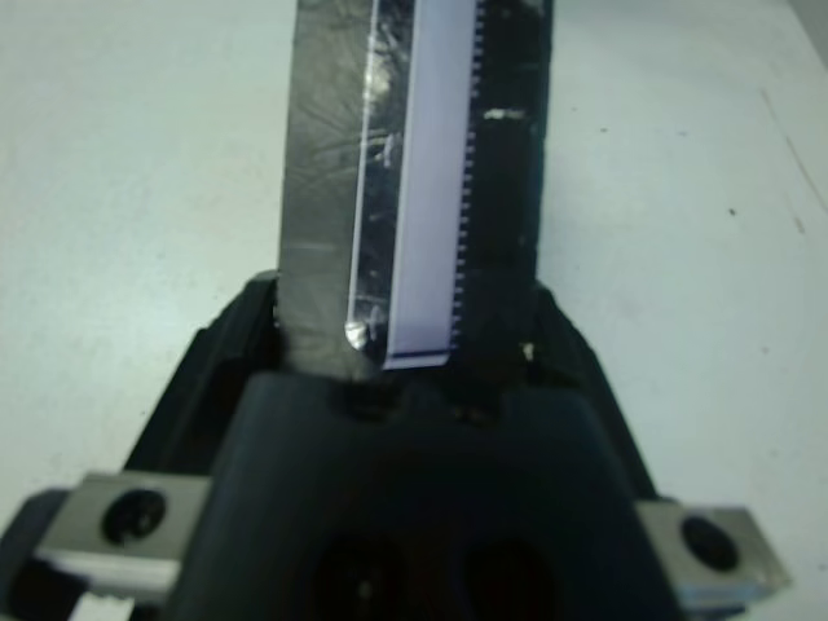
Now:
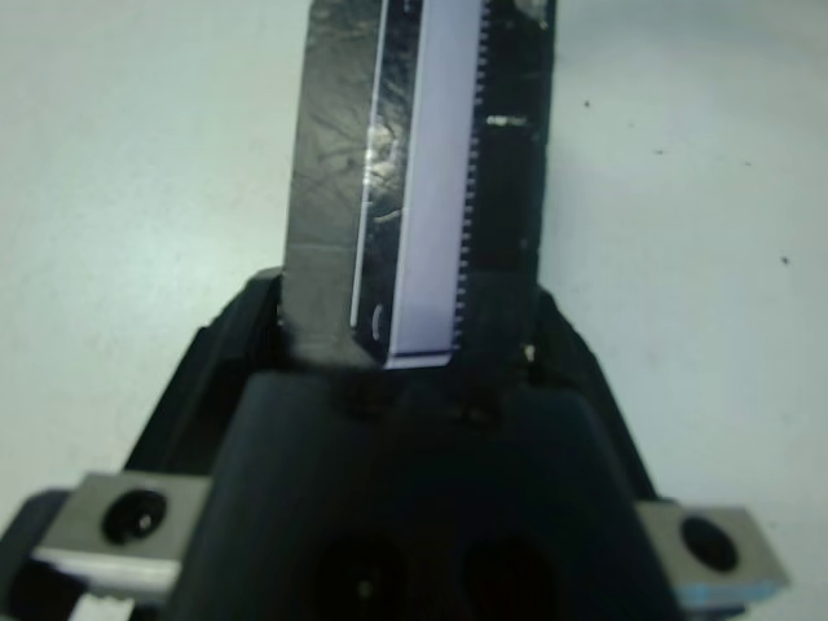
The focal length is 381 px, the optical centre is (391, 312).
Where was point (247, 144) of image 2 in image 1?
[228, 147]
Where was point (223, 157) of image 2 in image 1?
[206, 160]
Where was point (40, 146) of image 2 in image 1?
[30, 162]
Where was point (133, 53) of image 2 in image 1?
[116, 78]
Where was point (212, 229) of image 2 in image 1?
[200, 223]
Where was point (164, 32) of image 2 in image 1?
[145, 59]
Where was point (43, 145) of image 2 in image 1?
[33, 161]
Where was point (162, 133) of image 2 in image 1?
[147, 143]
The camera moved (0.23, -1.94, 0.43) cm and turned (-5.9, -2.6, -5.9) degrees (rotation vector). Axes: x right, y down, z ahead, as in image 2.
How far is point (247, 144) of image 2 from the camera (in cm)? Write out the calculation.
Match in image 1: (228, 147)
Lens distortion: small
Without the rotation = (228, 147) rotated by (5.9, 2.6, 5.9) degrees = (260, 86)
Shift in y = 86 - 144 = -58 px
Pixels from centre = 86 - 312 = -226 px
Depth = (focal length × move down - pixels from centre × move ahead) / shift = (381 × (-1.94) - (-226) × 0.43) / (-58) = (-739.14 - (-97.18)) / (-58) = -641.96 / (-58) = 11.1 cm
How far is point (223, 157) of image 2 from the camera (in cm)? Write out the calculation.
Match in image 1: (206, 160)
Lens distortion: small
Without the rotation = (206, 160) rotated by (5.9, 2.6, 5.9) degrees = (237, 98)
Shift in y = 98 - 157 = -59 px
Pixels from centre = 98 - 312 = -214 px
Depth = (focal length × move down - pixels from centre × move ahead) / shift = (381 × (-1.94) - (-214) × 0.43) / (-59) = (-739.14 - (-92.02)) / (-59) = -647.12 / (-59) = 11.0 cm
